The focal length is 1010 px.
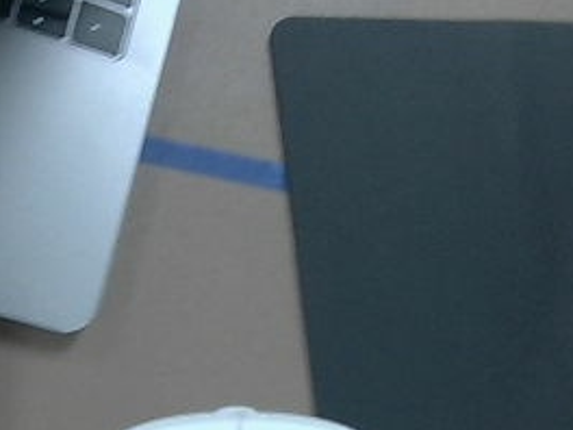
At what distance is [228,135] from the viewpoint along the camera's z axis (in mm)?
344

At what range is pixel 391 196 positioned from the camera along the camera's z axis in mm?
354

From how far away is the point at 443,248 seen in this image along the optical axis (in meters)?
0.35

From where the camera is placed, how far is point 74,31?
321 mm

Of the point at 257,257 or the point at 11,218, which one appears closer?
the point at 11,218

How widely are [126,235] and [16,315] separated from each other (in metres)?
0.05

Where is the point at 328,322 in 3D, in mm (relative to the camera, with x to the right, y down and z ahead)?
(13, 35, 330)

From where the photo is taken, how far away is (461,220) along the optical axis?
360 mm

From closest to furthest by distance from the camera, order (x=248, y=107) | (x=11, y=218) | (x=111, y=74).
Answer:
1. (x=11, y=218)
2. (x=111, y=74)
3. (x=248, y=107)

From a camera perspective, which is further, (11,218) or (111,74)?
(111,74)

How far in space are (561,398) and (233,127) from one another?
142 millimetres

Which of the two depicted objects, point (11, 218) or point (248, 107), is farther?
point (248, 107)

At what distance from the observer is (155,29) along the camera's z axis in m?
0.33

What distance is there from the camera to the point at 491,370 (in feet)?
1.12

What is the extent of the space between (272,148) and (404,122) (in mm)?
51

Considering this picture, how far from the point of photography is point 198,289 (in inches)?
12.81

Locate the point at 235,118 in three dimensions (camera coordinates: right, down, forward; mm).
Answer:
(-18, -33, 346)

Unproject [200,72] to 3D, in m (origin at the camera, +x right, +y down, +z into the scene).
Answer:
(-0.030, -0.049, 0.346)

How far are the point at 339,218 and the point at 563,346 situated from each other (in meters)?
0.09

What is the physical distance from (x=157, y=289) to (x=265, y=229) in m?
0.04

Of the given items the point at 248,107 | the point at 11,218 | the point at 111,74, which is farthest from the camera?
the point at 248,107

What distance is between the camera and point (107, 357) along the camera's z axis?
0.31m

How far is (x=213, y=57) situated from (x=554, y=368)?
0.513 ft
